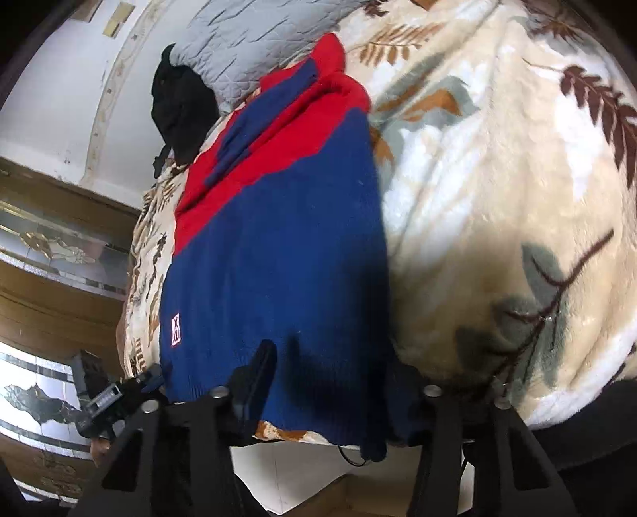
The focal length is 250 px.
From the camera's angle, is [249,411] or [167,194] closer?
[249,411]

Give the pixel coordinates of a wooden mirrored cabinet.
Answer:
(47, 238)

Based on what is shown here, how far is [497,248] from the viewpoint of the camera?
0.270 ft

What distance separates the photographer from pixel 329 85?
0.668 ft

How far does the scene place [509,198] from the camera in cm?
8.0

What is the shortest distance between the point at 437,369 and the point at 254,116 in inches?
14.46

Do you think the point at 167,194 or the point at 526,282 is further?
the point at 167,194

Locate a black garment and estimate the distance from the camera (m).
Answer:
[179,103], 0.486 m

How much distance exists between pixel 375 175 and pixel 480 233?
70 millimetres

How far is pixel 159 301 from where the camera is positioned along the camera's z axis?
1.288 ft

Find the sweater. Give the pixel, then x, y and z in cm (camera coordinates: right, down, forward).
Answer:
(278, 238), at (-3.1, -2.9, 16.8)

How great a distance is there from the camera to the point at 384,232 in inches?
4.76

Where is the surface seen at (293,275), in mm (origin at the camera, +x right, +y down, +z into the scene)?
(-18, -2, 150)

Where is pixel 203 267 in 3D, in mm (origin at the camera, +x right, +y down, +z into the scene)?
(-130, -14, 244)

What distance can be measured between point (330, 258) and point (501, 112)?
0.132 metres

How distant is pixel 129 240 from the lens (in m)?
1.146

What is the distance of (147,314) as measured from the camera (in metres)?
0.449

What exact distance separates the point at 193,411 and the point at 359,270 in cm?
9.7

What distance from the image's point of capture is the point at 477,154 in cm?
9.3

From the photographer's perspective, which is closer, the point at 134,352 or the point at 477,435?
the point at 477,435
